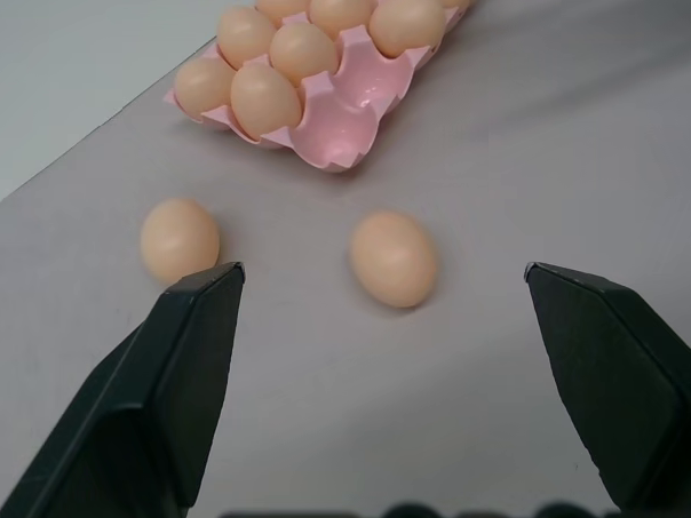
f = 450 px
**Question:** Measure pixel (172, 480) to pixel (597, 10), straight line.
[A] 39 centimetres
[B] 57 centimetres
[C] 27 centimetres
[D] 19 centimetres
**Answer:** A

**Question:** Compute the depth of pixel (582, 315) in camera coordinates.
[A] 19 centimetres
[B] 8 centimetres
[C] 12 centimetres
[D] 29 centimetres
**Answer:** B

**Question:** Pixel (92, 273) — depth?
[A] 25 centimetres
[B] 40 centimetres
**Answer:** A

**Question:** What's the depth to pixel (172, 480)?
[A] 14 centimetres
[B] 31 centimetres
[C] 7 centimetres
**Answer:** C

**Question:** Pixel (549, 127) vs pixel (597, 10): is the first one nearer the camera?
[A] Yes
[B] No
**Answer:** A

**Question:** Give me the range from the camera to pixel (279, 213).
[A] 26 centimetres
[B] 51 centimetres
**Answer:** A

**Question:** Depth of pixel (213, 102) from the viewer?
[A] 62 centimetres
[B] 41 centimetres
[C] 18 centimetres
[D] 27 centimetres
**Answer:** D

